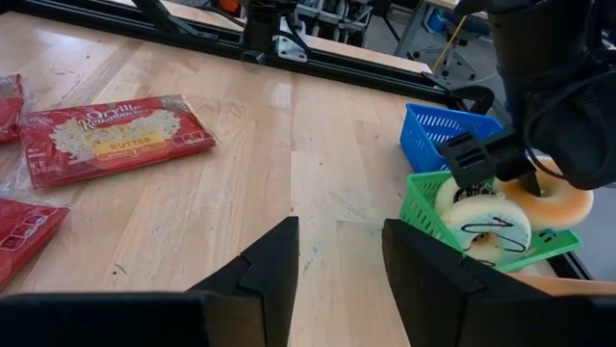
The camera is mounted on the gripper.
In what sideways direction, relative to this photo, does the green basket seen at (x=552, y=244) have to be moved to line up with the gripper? Left
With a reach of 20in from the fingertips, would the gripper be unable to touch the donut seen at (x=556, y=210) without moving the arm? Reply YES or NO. NO
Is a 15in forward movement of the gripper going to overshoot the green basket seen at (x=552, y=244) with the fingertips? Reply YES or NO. YES
